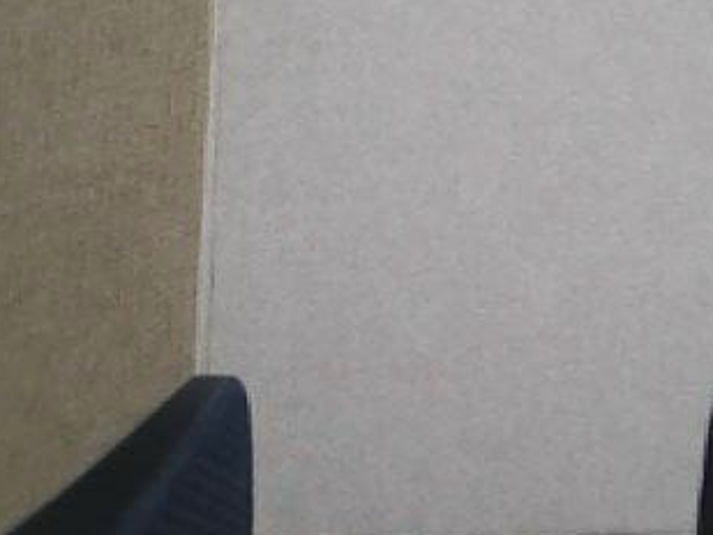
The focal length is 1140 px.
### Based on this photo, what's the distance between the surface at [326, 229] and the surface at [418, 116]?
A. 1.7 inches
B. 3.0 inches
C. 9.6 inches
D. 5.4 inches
A

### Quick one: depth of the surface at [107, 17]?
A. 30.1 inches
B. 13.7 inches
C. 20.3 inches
B

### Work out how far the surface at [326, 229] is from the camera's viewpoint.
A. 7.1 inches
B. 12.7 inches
B

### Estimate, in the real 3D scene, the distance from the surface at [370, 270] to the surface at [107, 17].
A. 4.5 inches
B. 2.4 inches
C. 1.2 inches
A

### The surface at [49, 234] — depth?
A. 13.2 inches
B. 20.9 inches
A

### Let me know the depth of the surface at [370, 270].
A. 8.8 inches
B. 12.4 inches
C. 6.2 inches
B

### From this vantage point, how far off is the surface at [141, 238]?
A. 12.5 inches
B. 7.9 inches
A

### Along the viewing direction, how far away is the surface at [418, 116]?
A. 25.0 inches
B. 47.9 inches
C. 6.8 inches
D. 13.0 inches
D

